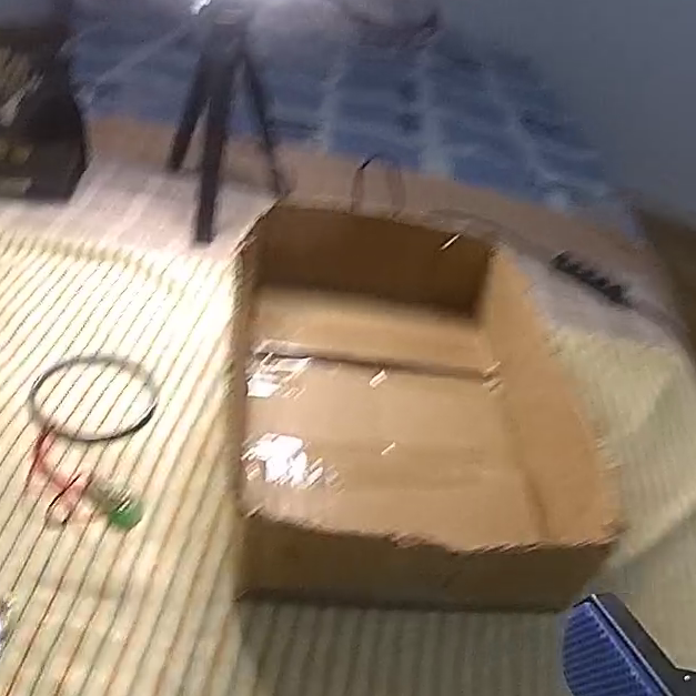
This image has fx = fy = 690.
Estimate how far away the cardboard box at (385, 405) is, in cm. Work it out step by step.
Actual size ~ 18.6 cm
Edge pixels: (232, 400), (581, 412)
Apparent size = sqrt((581 - 232)**2 + (412 - 400)**2) = 349 px
Distance from the camera = focal length * actual size / apparent size = 690 * 18.6 / 349 = 36.8 cm
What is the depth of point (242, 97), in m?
0.830
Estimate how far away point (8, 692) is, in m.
0.239
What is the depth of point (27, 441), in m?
0.335
